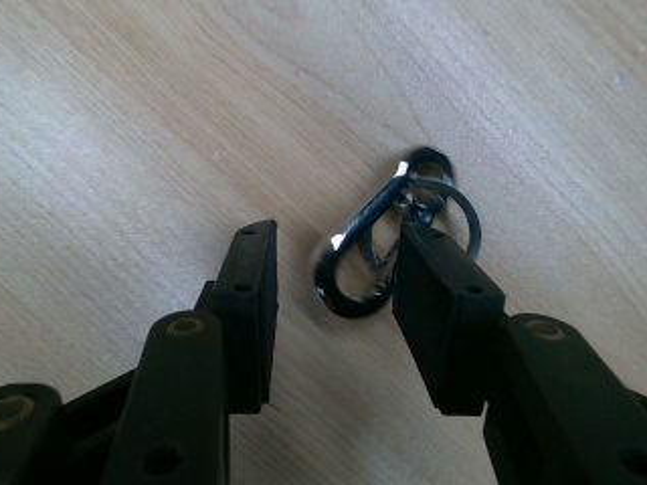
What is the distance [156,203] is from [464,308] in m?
0.080

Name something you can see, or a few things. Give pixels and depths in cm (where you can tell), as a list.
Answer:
- key ring (468, 215)
- silver carabiner (364, 223): 11.4 cm

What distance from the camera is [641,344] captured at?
0.420 feet

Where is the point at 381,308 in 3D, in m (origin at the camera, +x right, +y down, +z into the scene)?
(0.015, 0.018, 0.119)

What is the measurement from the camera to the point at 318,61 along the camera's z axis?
0.367 ft

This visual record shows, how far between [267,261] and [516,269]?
75mm

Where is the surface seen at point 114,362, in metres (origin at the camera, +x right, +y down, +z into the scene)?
(-0.056, 0.032, 0.115)

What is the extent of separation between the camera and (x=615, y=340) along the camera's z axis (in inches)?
5.01

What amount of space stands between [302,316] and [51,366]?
69 millimetres

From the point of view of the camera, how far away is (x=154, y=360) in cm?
6.1

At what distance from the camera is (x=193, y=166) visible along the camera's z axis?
0.112 meters

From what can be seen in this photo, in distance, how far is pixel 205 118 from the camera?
0.363 feet

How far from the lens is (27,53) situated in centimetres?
10.5

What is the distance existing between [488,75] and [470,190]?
0.030 m

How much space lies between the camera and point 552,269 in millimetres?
123
